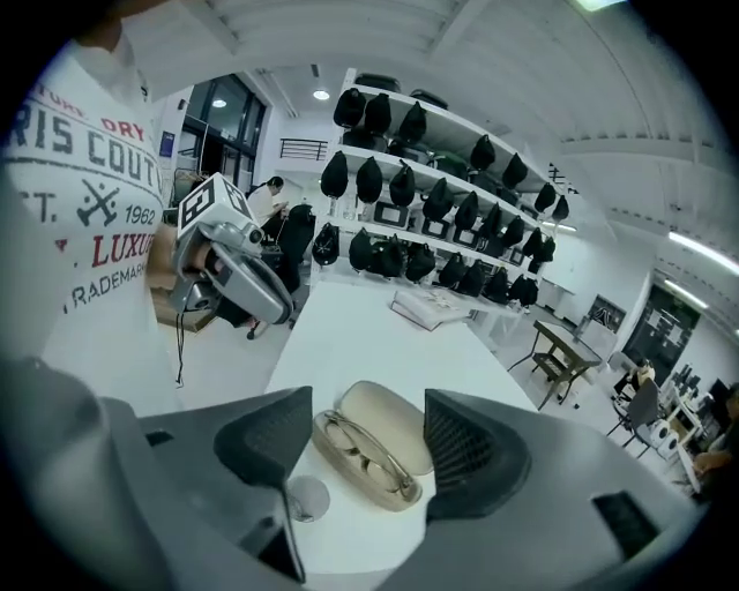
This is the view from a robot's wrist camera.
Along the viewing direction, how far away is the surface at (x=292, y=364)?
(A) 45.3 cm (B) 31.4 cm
B
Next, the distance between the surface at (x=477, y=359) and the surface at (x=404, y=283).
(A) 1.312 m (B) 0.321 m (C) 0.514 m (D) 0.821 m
D
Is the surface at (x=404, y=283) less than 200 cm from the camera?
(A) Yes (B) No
A
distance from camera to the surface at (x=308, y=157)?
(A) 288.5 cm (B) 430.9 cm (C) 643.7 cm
B
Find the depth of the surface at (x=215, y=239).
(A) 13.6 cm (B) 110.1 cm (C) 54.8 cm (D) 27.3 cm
A
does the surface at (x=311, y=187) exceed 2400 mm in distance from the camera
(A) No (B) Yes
B
